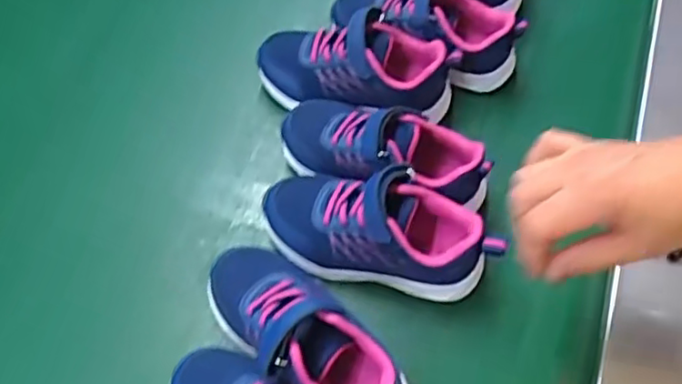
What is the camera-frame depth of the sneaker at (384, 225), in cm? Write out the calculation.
Opposite edges: (262, 199), (506, 248)
Actual span parallel to the image plane: about 18.3 cm
Apparent span = sqrt((506 - 262)^2 + (248 - 199)^2) = 249 px
Focal length: about 630 px
Depth = focal length * actual span / apparent span = 630 * 18.3 / 249 = 46.3 cm
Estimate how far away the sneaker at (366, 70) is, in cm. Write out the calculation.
Opposite edges: (257, 52), (448, 69)
Actual span parallel to the image plane: about 16.5 cm
Apparent span = sqrt((448 - 257)^2 + (69 - 52)^2) = 192 px
Depth = focal length * actual span / apparent span = 630 * 16.5 / 192 = 54.1 cm
